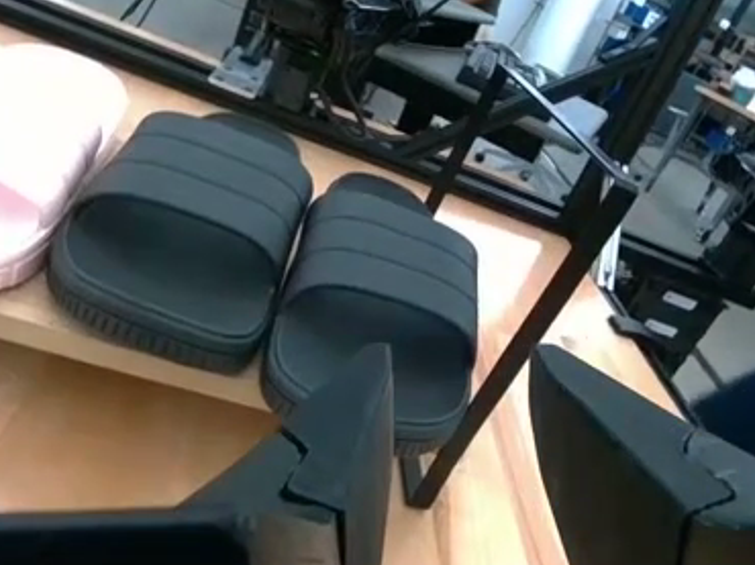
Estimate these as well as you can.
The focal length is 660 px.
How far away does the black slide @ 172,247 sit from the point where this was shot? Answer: The depth is 27.3 cm.
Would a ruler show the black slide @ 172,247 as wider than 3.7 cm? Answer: Yes.
